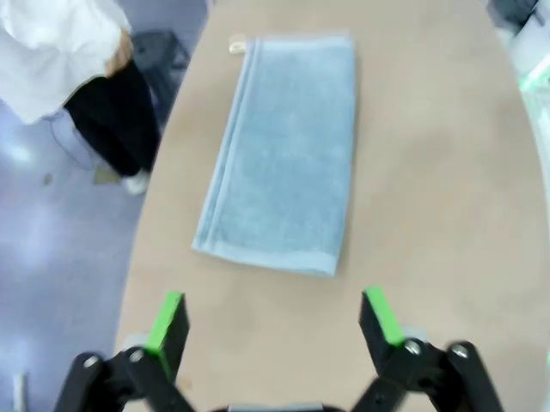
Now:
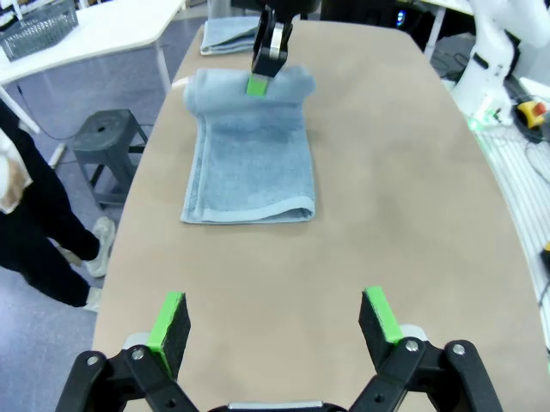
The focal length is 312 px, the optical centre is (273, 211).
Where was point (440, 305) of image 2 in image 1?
[456, 280]
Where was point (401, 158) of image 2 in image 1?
[445, 116]
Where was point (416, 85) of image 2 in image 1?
[471, 36]
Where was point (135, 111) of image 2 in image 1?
[178, 28]
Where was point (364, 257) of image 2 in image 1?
[391, 220]
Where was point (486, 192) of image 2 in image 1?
[527, 168]
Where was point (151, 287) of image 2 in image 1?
[183, 230]
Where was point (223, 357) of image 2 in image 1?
[245, 303]
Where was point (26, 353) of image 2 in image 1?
[64, 270]
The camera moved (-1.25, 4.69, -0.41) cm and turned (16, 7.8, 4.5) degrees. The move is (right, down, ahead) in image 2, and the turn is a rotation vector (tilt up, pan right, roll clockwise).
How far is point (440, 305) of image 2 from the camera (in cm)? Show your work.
Same point in image 1: (456, 280)
Lens distortion: too large to triangulate
Estimated depth: about 33.1 cm
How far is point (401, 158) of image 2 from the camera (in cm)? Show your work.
Same point in image 1: (445, 116)
Lens distortion: too large to triangulate
Estimated depth: about 46.3 cm
